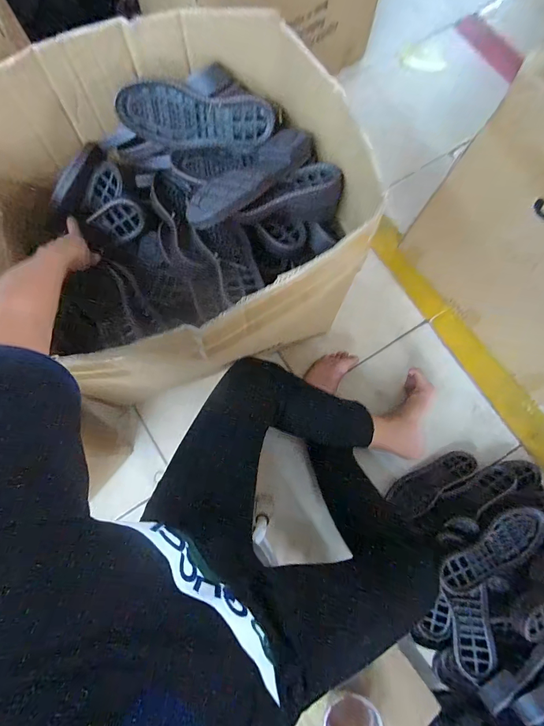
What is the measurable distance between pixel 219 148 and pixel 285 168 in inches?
6.02

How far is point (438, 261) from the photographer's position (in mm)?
966

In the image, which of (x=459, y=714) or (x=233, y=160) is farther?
(x=459, y=714)

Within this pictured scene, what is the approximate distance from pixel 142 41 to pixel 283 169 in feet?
0.984

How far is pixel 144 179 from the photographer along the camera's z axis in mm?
711

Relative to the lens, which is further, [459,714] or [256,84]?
[459,714]

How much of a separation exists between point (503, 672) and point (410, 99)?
1.561 m

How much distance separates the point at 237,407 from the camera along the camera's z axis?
0.688 m

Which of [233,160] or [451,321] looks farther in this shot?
[451,321]

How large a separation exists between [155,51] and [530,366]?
1039mm

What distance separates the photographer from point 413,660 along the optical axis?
2.604 feet

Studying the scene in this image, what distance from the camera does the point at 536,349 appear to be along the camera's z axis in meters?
0.858

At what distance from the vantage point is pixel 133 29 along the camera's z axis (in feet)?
1.806

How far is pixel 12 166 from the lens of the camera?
23.28 inches

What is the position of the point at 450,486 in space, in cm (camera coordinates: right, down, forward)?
(41.6, 29.3, 81.9)

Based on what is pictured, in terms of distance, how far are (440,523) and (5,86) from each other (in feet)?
3.640

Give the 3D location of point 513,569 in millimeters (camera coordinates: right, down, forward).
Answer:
(471, 406, 684)

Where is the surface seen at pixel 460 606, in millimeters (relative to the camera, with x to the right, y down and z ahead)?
(376, 487, 691)

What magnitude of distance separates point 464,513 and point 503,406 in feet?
1.285

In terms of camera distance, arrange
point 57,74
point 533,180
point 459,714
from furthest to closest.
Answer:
1. point 459,714
2. point 533,180
3. point 57,74

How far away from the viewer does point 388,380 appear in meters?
1.007

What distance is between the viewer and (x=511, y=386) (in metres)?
0.971

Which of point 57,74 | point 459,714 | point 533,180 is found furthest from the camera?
point 459,714
